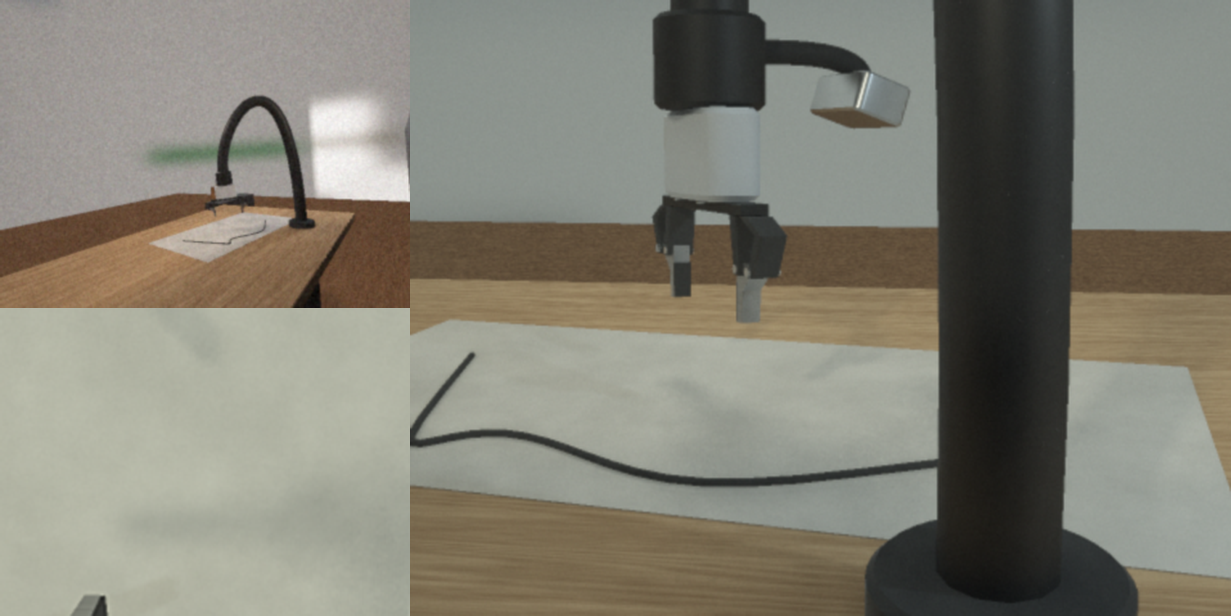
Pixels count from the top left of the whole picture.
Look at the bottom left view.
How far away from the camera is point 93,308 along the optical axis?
5.61 inches

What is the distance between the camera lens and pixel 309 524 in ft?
0.595

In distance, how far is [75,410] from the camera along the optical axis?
6.26 inches

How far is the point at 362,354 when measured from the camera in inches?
5.83

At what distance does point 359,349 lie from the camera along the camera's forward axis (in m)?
0.147

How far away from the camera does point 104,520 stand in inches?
7.11

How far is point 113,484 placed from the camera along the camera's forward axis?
0.173m
